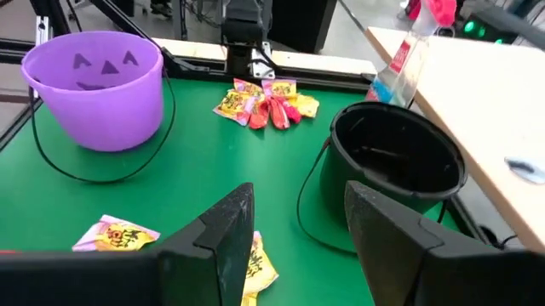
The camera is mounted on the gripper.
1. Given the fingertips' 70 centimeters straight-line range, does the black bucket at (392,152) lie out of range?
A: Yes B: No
B
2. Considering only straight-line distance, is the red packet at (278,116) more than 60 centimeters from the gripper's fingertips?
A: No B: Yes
A
